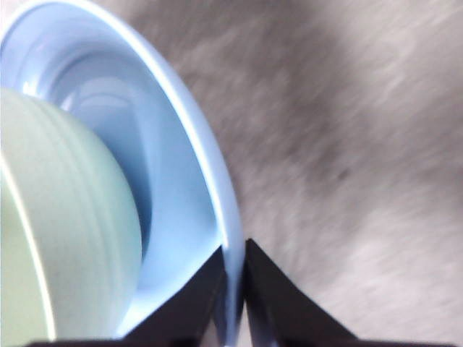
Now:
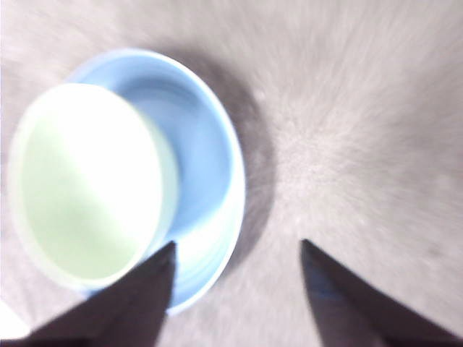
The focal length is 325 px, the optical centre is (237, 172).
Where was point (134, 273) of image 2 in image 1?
on the gripper
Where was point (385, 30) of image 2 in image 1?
out of view
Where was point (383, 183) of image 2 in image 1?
[231, 96]
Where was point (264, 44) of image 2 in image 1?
out of view
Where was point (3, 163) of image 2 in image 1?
out of view
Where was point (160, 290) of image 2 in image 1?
on the gripper
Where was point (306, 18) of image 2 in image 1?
out of view
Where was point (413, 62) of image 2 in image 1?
out of view
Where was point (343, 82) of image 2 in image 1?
out of view
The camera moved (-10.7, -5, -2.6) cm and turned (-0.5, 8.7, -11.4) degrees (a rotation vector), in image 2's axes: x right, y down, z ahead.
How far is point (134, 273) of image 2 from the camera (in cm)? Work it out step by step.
In image 1: it moves with the camera, so can't triangulate
Depth ≈ 9.5 cm
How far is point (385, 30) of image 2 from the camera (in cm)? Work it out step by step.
In image 1: out of view, so can't triangulate
Depth ≈ 19.0 cm
